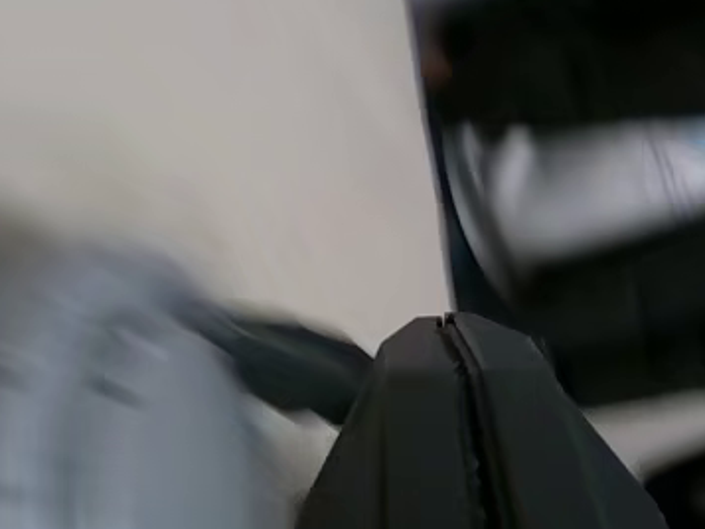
Please tell me whether the spot at pixel [516, 372] or the spot at pixel [638, 103] is farther from the camera. The spot at pixel [638, 103]
What distance is the spot at pixel [607, 218] from the camera at? Report lengths in m. Around 0.883 m
Can you tell me which is farther away, the spot at pixel [672, 229] or the spot at pixel [390, 409]? The spot at pixel [672, 229]
Relative to the camera, is the spot at pixel [91, 356] farther off than the spot at pixel [648, 281]? No
